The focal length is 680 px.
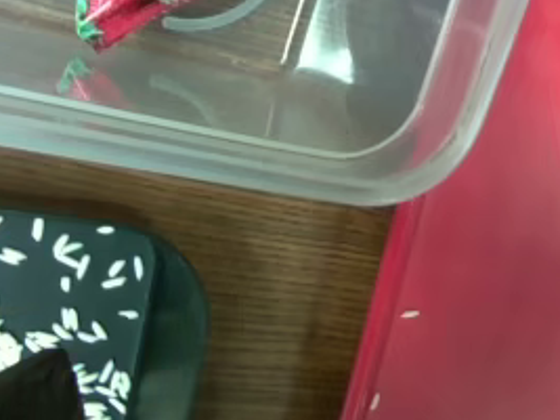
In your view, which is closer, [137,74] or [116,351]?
[137,74]

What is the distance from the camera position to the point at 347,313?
229 millimetres

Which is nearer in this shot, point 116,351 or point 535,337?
point 116,351

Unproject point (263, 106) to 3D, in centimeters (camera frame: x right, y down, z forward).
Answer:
(-0.4, -2.9, 19.4)

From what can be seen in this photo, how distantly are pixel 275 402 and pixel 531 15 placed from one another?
0.153 m

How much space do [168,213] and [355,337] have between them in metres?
0.075

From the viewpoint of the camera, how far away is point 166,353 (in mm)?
215

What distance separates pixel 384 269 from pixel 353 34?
77 millimetres

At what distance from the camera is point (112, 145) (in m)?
0.100

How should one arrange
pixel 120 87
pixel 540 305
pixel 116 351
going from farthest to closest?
pixel 540 305, pixel 116 351, pixel 120 87

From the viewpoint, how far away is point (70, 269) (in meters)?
0.204

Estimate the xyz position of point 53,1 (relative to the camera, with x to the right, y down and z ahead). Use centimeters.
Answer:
(-5.8, -5.4, 18.6)

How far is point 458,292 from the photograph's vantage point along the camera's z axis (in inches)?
9.20

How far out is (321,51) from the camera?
0.202 m

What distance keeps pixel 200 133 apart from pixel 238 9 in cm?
9.2

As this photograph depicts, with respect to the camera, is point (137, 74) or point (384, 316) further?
point (384, 316)

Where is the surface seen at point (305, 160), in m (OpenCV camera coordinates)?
(0.004, -0.008, 0.109)

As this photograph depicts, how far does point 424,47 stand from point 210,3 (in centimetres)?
9.1

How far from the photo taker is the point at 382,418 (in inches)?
9.46

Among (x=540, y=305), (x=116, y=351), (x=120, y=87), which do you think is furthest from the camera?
(x=540, y=305)

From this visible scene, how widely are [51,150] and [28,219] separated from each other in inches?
4.16

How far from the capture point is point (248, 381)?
0.228 m

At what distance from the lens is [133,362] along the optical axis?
0.215m
